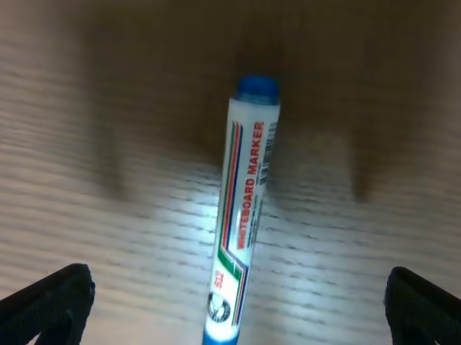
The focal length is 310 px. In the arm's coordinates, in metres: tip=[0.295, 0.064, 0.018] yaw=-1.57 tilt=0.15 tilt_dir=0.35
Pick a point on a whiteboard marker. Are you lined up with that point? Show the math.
Whiteboard marker: at (240, 220)
Going straight down, the gripper lands at: (235, 251)
Gap right in the image ≈ 0.002 m
Gap up in the image ≈ 0.013 m
Image right, in the arm's axes = (cos(yaw), sin(yaw)) = (cos(-1.57), sin(-1.57)) = (0.001, -1.000)
Image up, in the arm's axes = (-sin(yaw), cos(yaw)) = (1.000, 0.001)
Move = gap right · image right + gap up · image up = 0.002 · (0.001, -1.000) + 0.013 · (1.000, 0.001) = (0.013, -0.002) m
Goal = tip + move = (0.295, 0.064) + (0.013, -0.002) = (0.308, 0.062) m
Distance to move = √(0.013² + (-0.002)²) = 0.013 m
Lined up (within 0.02 m)? 0.013 < 0.02, so yes
